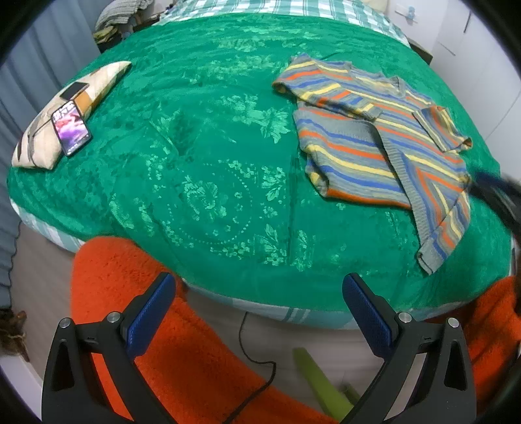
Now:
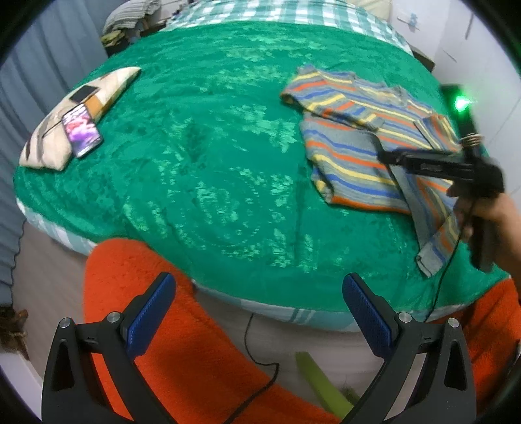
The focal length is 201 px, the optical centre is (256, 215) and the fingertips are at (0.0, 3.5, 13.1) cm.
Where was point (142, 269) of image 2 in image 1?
[127, 269]
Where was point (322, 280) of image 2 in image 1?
[318, 279]
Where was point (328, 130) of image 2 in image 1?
[323, 119]
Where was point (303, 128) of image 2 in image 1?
[297, 118]
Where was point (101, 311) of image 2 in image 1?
[86, 313]
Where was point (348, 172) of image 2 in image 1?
[344, 164]
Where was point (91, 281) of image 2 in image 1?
[77, 282]
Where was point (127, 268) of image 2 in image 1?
[112, 267]
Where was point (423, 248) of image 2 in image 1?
[424, 244]
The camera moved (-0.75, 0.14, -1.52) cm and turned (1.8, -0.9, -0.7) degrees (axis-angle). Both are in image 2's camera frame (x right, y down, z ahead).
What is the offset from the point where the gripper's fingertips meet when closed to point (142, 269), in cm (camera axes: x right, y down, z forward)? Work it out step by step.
Same point in image 1: (127, 269)
Lens distortion: too large to triangulate
Depth ≈ 17.8 cm
Right of the camera ≈ -11.8 cm
Down from the camera ≈ 5.6 cm
From the fingertips = (right, down, depth) − fingertips = (-11.8, 5.6, 17.8) − (0.0, 3.5, 13.1) = (-11.8, 2.1, 4.7) cm
Is that point where the fingertips would close? no
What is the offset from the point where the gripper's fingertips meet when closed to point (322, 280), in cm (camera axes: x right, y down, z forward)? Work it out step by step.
Same point in image 1: (318, 279)
Lens distortion: small
Without the rotation = (318, 279) rotated by (-1.8, 0.9, 0.7) degrees = (321, 287)
Disparity in y = 287 − 280 = 7 px, too small to triangulate
Depth ≈ 22.1 cm
Right of the camera ≈ 7.8 cm
Down from the camera ≈ 7.7 cm
From the fingertips = (right, down, depth) − fingertips = (7.8, 7.7, 22.1) − (0.0, 3.5, 13.1) = (7.8, 4.2, 9.0) cm
Is that point where the fingertips would close? no
